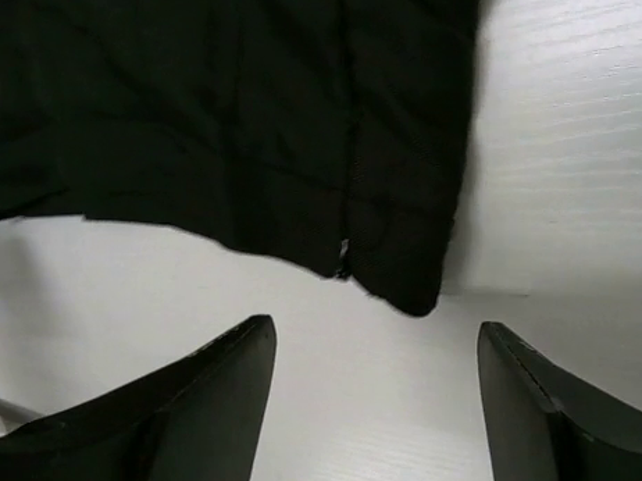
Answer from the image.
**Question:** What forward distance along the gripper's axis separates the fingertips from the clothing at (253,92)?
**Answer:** 86 mm

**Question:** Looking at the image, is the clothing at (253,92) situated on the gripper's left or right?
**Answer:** left

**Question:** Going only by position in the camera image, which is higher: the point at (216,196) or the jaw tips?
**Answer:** the point at (216,196)

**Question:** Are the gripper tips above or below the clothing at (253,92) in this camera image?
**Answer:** below

